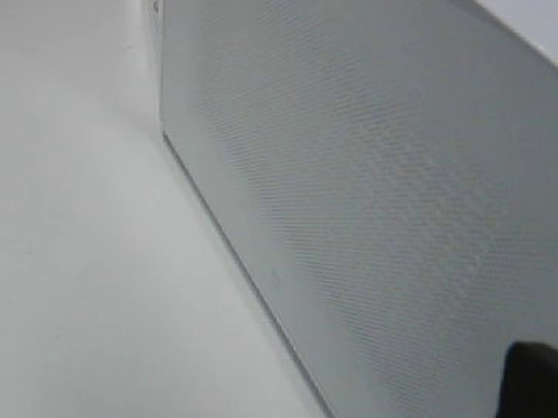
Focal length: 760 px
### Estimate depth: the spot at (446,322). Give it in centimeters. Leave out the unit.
29.7

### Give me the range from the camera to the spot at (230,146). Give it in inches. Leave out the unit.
17.2

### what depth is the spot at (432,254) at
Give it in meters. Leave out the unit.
0.293

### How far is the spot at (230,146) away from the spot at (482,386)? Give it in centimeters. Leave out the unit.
20.5

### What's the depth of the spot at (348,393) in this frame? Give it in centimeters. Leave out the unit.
38.8

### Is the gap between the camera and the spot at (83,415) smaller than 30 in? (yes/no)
yes

